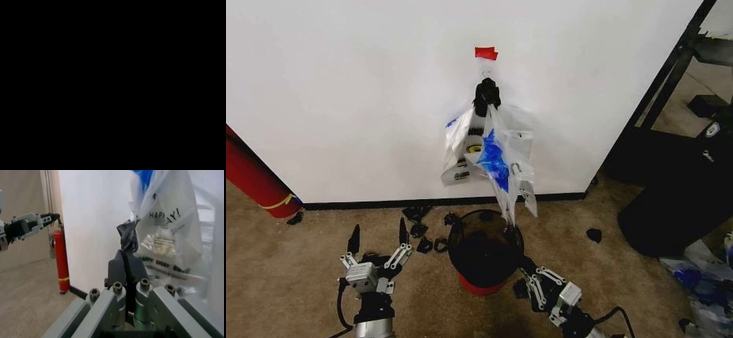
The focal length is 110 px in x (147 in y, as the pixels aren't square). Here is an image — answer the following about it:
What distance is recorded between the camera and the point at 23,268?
1.711 metres

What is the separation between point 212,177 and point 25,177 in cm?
235.6

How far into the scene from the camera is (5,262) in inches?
67.98

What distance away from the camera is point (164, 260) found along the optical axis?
0.466 meters

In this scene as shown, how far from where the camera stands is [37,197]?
6.468ft

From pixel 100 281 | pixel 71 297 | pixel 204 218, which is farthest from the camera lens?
pixel 71 297

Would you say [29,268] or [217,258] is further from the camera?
[29,268]

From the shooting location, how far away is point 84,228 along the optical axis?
79.8cm

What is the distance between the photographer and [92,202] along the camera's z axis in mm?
716

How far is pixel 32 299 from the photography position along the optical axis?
0.970 m

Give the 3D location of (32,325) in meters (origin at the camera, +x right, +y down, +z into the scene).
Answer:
(-0.494, 0.329, 0.709)

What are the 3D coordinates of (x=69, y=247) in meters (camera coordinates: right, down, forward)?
(-0.346, -0.046, 0.949)

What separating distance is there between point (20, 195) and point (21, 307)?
154.9cm

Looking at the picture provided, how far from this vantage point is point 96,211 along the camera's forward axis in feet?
2.308

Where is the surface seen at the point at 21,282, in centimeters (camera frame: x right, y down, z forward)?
(-101.8, 23.6, 129.0)

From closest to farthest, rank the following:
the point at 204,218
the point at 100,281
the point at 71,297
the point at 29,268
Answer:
the point at 204,218, the point at 100,281, the point at 71,297, the point at 29,268

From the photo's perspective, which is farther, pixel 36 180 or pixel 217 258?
pixel 36 180

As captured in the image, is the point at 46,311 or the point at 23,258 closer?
the point at 46,311

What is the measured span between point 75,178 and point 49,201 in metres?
3.439

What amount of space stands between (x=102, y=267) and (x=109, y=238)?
159 mm

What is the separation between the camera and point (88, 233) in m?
0.782

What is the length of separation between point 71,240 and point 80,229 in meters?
0.138

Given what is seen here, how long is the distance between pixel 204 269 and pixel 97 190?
0.587 m
